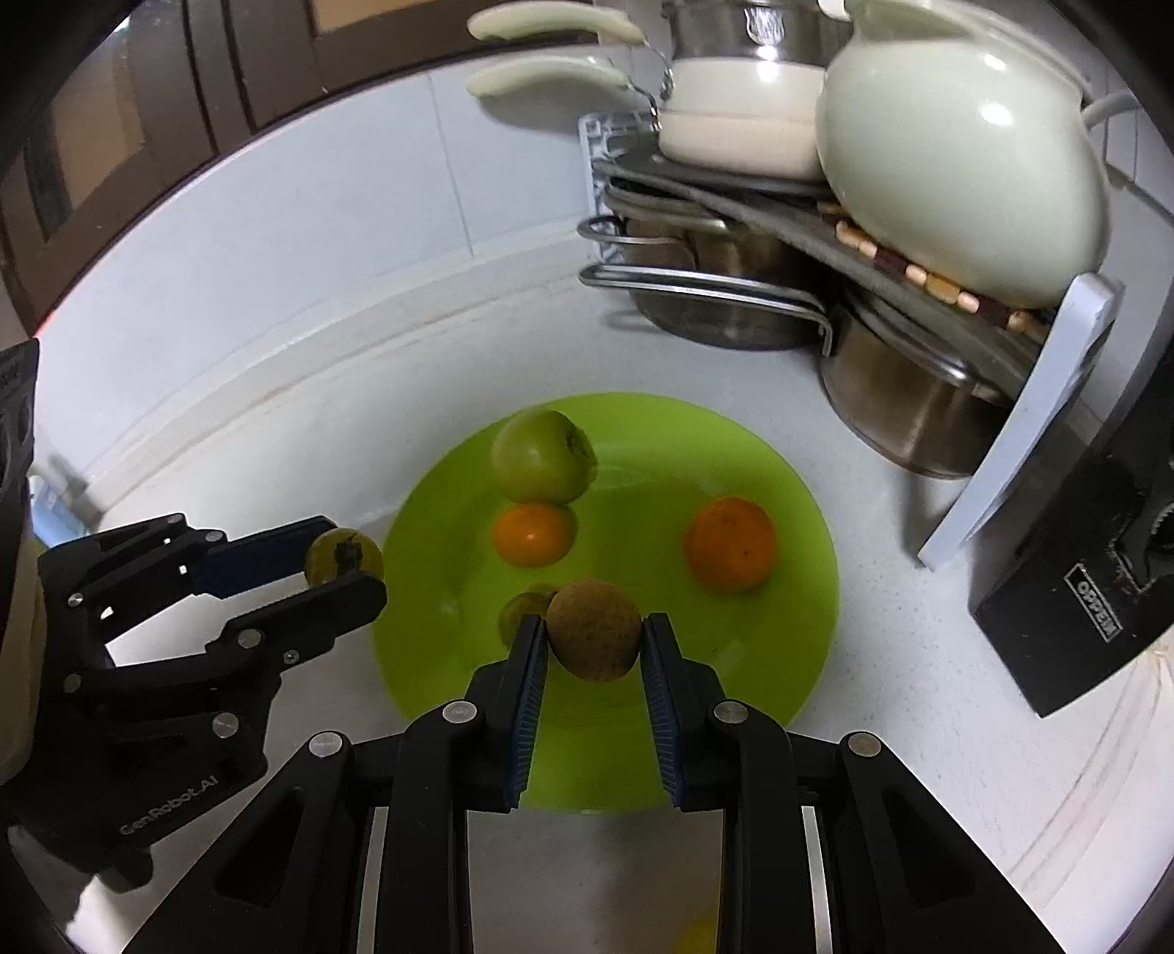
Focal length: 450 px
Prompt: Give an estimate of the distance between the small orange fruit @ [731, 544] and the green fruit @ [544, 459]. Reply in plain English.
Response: ~92 mm

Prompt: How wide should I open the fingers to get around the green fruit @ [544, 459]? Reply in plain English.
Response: Around 52 mm across.

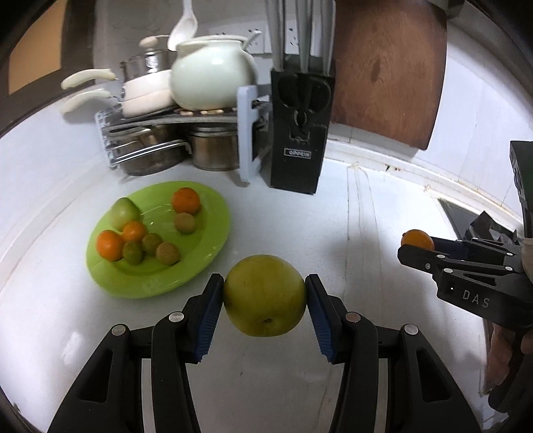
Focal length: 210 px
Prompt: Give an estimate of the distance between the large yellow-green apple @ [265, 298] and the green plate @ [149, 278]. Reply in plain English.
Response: ~164 mm

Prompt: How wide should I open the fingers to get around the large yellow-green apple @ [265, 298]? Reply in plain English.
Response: Around 46 mm across.

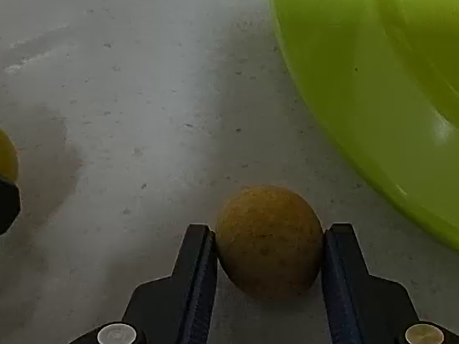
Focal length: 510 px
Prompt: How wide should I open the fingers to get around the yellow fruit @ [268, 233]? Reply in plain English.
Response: Around 24 mm across.

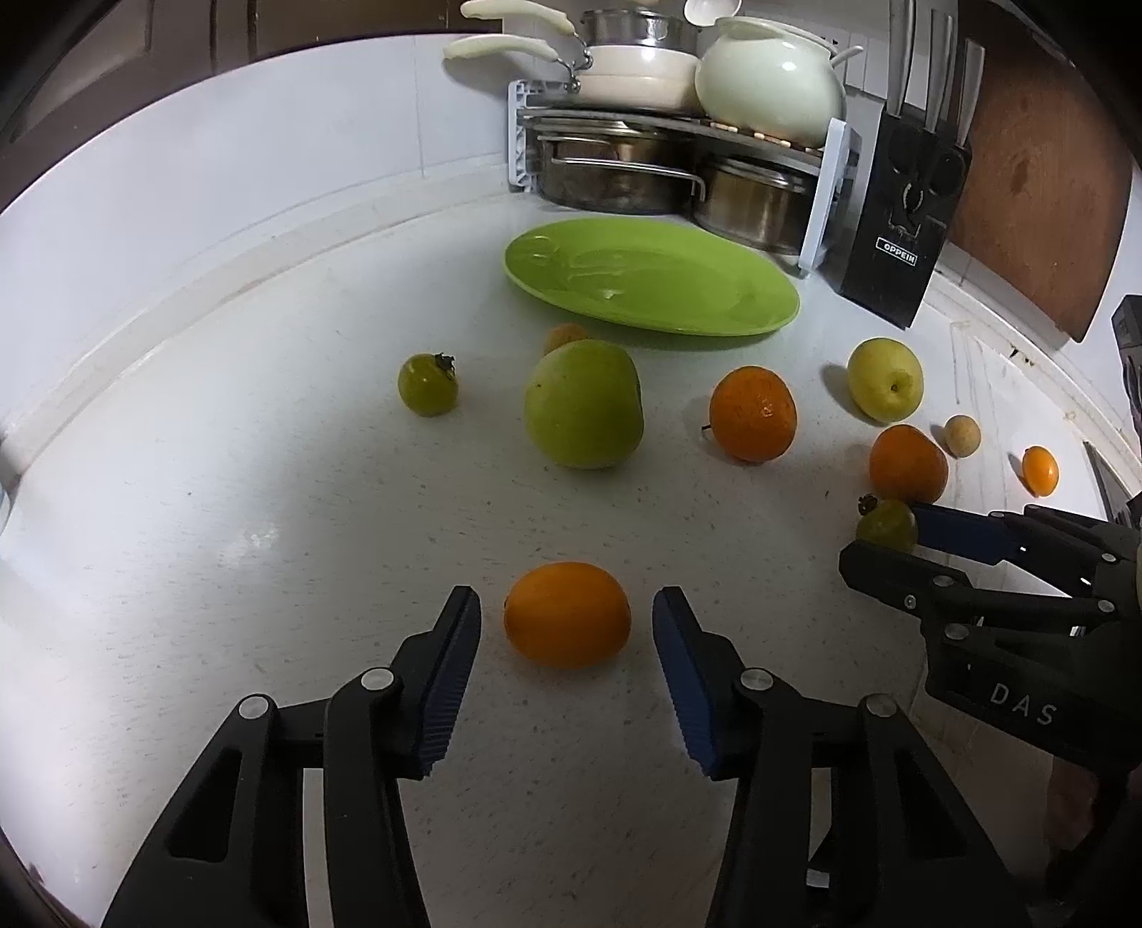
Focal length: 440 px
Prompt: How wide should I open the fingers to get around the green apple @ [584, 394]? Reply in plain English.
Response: Around 43 mm across.

